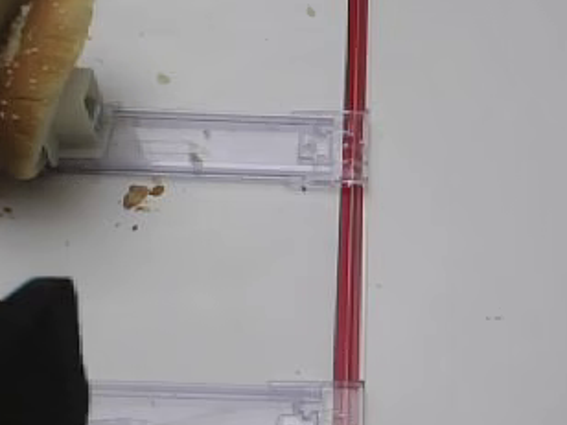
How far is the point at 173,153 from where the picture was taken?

16.1 inches.

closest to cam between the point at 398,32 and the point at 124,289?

The point at 124,289.

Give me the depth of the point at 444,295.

14.6 inches.

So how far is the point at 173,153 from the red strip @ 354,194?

3.3 inches.

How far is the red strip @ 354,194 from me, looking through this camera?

15.6 inches.

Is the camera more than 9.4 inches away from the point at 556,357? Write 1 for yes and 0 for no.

1

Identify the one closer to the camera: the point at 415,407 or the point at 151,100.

The point at 415,407.

